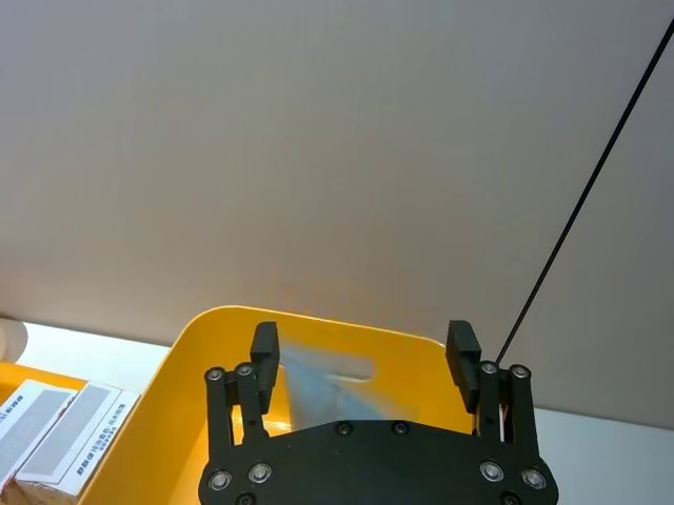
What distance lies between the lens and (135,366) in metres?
0.399

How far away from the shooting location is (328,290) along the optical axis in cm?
35.3

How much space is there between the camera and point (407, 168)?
0.280 metres

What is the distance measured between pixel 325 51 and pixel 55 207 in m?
0.258

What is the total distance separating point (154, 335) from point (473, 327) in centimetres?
30.8

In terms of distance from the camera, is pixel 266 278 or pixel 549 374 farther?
pixel 549 374

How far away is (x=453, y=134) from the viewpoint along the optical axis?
262mm

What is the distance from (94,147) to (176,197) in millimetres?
67

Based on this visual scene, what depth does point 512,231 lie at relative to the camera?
298 millimetres

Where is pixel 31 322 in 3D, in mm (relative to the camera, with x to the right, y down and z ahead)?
(-321, 73, 428)

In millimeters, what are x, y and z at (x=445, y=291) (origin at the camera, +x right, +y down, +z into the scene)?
(87, 32, 338)

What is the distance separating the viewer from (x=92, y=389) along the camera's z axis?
0.824 feet

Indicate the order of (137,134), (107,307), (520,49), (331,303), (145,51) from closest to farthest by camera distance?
(520,49), (145,51), (137,134), (331,303), (107,307)

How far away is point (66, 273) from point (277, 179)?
235 mm

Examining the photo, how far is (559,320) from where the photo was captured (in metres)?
0.340

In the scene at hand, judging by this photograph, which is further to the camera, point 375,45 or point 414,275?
point 414,275

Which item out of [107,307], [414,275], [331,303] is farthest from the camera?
[107,307]

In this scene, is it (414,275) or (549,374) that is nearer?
(414,275)

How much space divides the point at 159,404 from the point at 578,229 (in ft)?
1.001

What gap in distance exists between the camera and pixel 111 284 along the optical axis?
0.382 meters

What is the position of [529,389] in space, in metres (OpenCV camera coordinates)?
(0.066, 0.047, 0.142)

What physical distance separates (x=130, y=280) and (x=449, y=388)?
11.41 inches

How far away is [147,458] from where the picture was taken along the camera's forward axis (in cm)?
25.2
